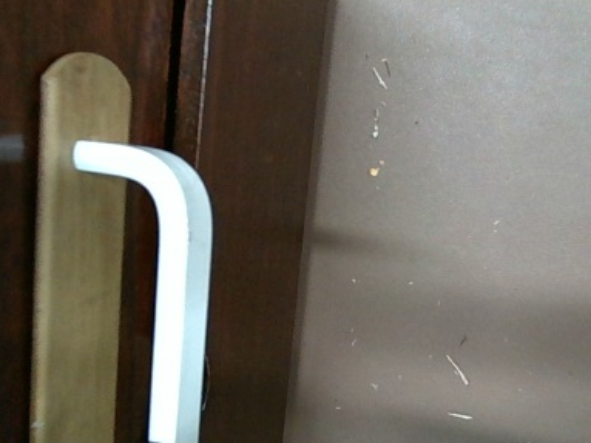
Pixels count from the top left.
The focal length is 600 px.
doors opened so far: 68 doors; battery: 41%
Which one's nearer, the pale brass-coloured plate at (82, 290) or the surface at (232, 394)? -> The pale brass-coloured plate at (82, 290).
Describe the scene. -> A white, bent handle stands out from a pale brass-coloured plate on a dark brown panel. To the right is a plain greyish surface with scattered pale flecks and marks, and soft shadows across its lower part.
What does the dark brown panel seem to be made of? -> It seems to be made of wood.
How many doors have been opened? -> 68 doors
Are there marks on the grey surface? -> Yes, small pale flecks and marks are scattered across it.
